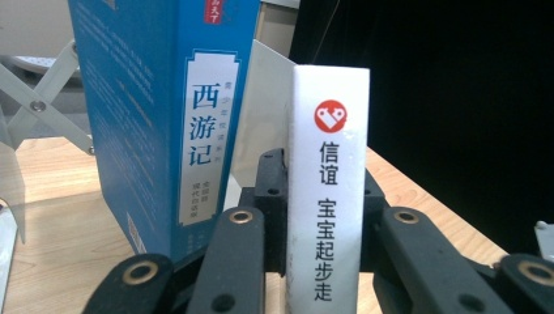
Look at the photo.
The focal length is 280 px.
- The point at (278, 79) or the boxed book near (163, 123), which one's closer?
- the boxed book near (163, 123)
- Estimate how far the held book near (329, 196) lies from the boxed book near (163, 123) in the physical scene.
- ~75 mm
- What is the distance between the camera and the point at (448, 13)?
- ~888 mm
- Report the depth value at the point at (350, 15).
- ~1311 mm
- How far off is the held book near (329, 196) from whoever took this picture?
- ~71 mm
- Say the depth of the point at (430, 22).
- ~952 mm
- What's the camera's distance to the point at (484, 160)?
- ~812 mm
